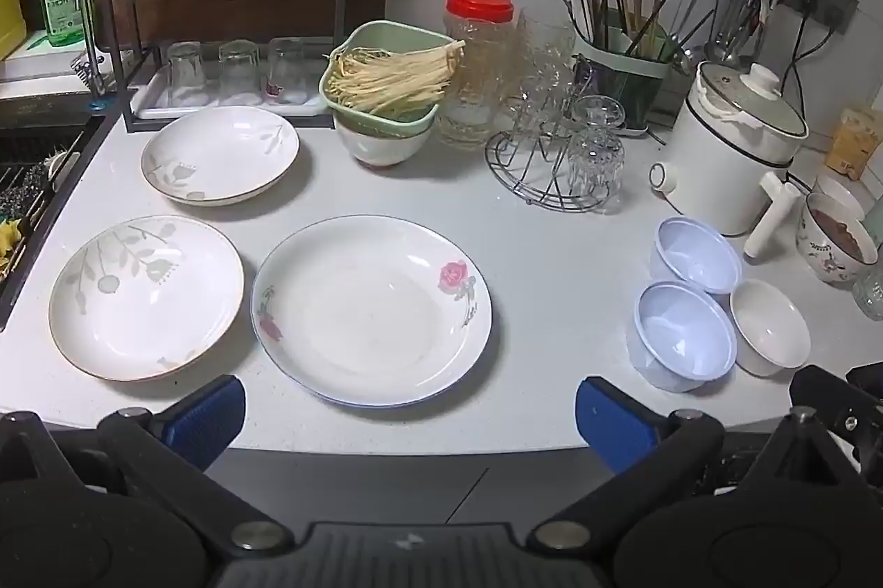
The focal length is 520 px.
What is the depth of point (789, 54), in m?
0.720
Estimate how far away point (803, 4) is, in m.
0.640
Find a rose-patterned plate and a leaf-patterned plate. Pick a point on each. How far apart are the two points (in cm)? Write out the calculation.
Rose-patterned plate: at (373, 309), depth ≈ 45.1 cm
Leaf-patterned plate: at (146, 297), depth ≈ 42.7 cm
Difference in the image plane ≈ 20.6 cm
Depth difference = 45.1 − 42.7 = 2.4 cm
Distance = √(difference in the image plane² + depth difference²) = √(20.6² + 2.4²) = 20.7 cm
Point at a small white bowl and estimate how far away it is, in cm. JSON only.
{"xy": [770, 326], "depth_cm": 48.8}
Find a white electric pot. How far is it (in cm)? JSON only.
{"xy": [735, 145], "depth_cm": 51.8}
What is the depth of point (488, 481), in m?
0.403
